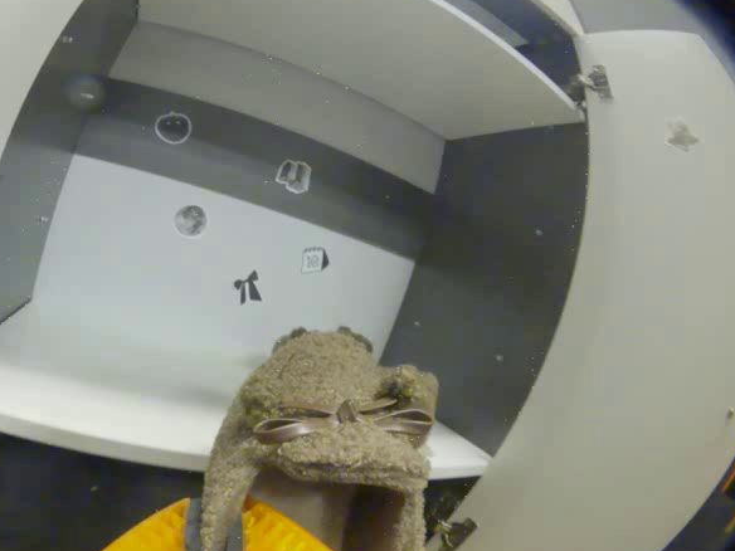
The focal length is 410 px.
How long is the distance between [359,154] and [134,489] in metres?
0.594

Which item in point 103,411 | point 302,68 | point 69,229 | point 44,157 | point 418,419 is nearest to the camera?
point 418,419

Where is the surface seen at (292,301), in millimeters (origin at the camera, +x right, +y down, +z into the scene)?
(-105, 41, 559)

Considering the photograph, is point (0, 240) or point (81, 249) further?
point (81, 249)

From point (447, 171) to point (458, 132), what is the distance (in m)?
0.078

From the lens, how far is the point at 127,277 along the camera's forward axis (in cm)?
43.4

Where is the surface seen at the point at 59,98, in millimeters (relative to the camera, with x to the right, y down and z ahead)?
(-226, -175, 225)

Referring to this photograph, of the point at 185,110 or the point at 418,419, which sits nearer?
the point at 418,419

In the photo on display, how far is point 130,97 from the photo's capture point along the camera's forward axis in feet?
1.334

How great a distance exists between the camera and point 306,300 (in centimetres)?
57.1

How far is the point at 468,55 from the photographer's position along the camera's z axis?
1.301ft

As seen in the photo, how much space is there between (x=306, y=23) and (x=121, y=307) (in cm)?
47.5

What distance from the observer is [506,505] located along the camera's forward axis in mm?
339

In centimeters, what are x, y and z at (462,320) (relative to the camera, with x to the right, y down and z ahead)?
(13.2, 6.4, 53.7)

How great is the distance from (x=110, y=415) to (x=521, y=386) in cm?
39.8

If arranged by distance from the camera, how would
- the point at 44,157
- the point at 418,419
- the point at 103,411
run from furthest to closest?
1. the point at 44,157
2. the point at 103,411
3. the point at 418,419

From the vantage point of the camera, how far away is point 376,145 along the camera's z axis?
23.79 inches

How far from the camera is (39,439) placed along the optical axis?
0.478 feet

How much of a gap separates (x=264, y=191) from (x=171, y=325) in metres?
0.240

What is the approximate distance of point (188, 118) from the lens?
1.485 ft

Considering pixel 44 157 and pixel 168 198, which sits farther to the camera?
pixel 168 198

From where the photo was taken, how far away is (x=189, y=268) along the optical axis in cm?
47.7

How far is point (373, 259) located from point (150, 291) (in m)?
0.331
